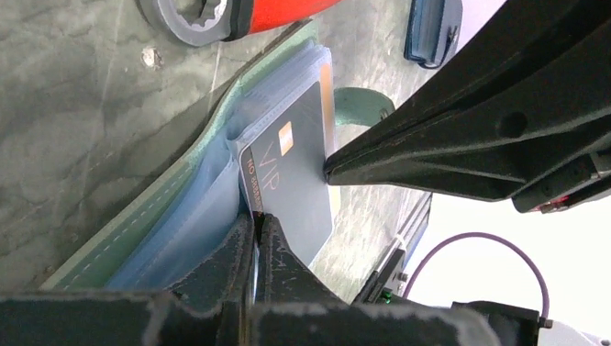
proximity winner point (21, 239) vs point (445, 101):
point (21, 239)
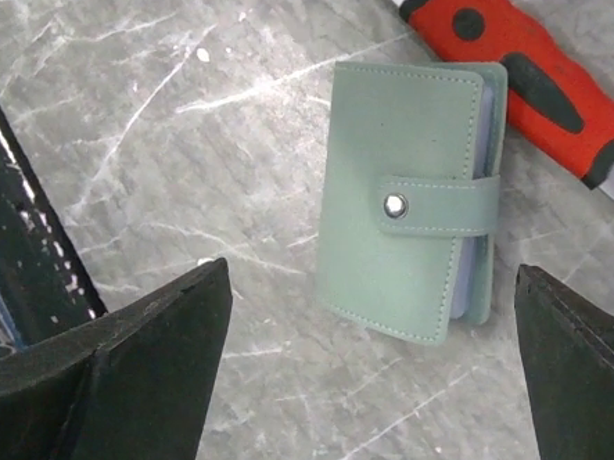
proximity winner point (463, 122) vs point (266, 14):
point (463, 122)
